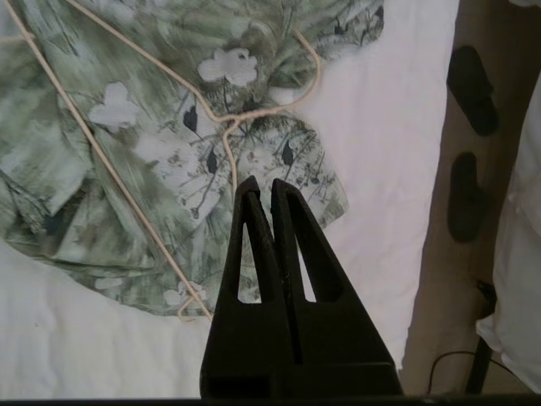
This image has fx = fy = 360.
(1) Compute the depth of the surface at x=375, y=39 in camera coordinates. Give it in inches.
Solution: ~14.6 inches
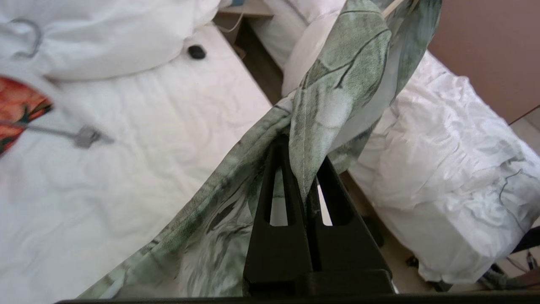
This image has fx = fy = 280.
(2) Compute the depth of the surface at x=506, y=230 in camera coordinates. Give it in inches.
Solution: ~39.2 inches
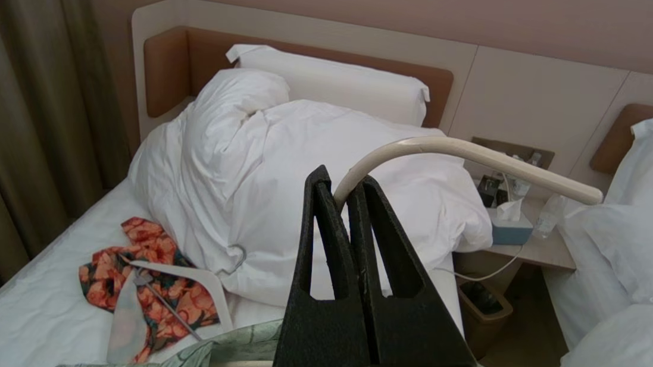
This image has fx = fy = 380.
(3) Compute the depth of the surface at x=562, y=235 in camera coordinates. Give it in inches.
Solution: ~60.6 inches
